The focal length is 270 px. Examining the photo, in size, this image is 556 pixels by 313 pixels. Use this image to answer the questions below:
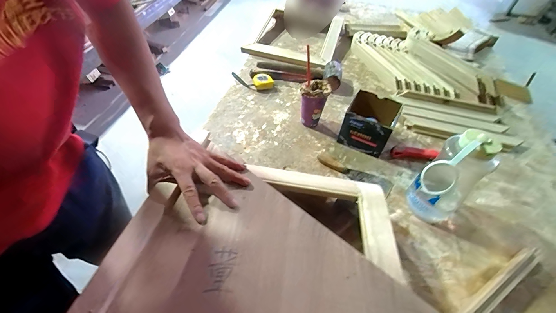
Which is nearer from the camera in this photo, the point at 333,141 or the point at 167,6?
the point at 333,141

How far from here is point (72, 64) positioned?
0.311m

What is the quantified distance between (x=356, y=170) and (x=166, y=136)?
480 millimetres

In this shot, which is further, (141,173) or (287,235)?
(141,173)

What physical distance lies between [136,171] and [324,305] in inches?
76.33

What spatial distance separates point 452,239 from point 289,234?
0.419 m

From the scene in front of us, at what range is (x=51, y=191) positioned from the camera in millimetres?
413

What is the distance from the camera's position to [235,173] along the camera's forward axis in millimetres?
483

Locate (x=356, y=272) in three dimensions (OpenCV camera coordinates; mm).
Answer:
(110, 162, 370)

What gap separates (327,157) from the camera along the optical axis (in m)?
0.730

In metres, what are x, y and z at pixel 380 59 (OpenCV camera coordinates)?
(0.369, -0.346, 0.952)

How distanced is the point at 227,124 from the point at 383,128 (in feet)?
1.446

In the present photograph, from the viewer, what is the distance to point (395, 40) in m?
1.018

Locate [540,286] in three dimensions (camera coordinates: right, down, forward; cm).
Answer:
(52.0, 25.6, 52.5)

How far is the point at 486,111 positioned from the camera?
0.809m

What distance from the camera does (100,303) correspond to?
307mm

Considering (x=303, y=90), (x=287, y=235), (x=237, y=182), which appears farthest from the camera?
(x=303, y=90)

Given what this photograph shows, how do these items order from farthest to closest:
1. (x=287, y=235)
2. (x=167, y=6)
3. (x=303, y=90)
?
(x=167, y=6) → (x=303, y=90) → (x=287, y=235)

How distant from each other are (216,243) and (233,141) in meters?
0.408

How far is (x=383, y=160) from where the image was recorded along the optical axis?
0.740 m

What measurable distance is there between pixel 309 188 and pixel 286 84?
0.528 m

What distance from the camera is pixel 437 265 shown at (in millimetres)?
556
